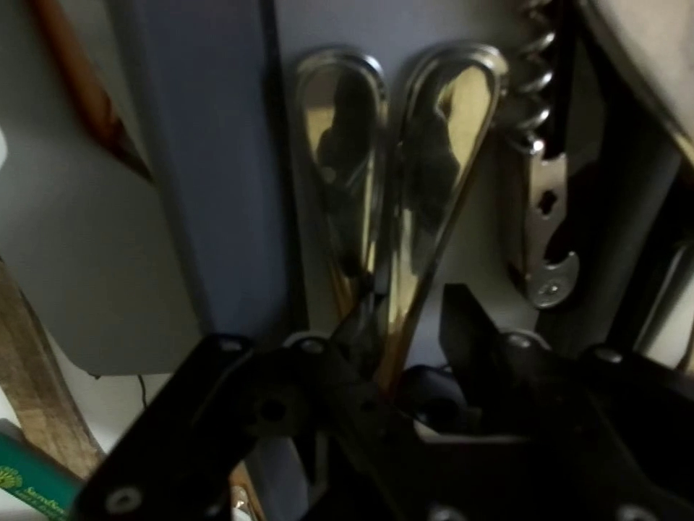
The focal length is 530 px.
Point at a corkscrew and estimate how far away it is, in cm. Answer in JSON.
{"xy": [531, 160], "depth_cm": 13.2}
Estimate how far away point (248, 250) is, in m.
0.13
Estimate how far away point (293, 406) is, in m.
0.11
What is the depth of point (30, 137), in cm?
13.2
